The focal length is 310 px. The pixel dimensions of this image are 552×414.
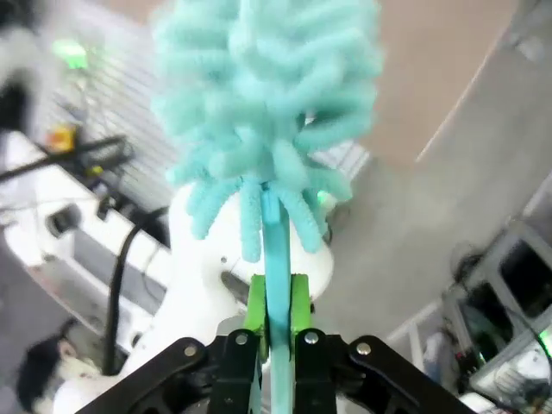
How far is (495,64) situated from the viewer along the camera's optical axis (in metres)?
1.12

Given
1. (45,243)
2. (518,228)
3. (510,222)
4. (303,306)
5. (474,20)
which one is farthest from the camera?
(510,222)

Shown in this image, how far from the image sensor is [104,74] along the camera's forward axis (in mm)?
766

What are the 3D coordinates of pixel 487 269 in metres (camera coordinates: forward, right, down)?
(1.363, 1.120, 0.297)

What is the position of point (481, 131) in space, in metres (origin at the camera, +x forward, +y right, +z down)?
(1.258, 1.009, -0.402)

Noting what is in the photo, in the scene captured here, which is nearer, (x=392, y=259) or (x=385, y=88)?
(x=385, y=88)

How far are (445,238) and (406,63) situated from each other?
4.198ft

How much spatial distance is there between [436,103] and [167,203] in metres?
0.74

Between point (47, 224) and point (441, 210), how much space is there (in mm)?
1696

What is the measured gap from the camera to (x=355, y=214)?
156.0cm

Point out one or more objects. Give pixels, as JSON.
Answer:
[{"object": "teal fluffy duster", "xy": [267, 103]}]

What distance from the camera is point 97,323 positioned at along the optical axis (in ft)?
2.57

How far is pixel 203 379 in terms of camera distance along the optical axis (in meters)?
0.09

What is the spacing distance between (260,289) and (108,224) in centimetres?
86.3

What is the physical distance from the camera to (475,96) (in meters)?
1.21

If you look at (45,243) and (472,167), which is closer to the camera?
(45,243)

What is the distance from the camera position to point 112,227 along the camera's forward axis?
0.83 meters

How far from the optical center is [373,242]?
1.60 meters
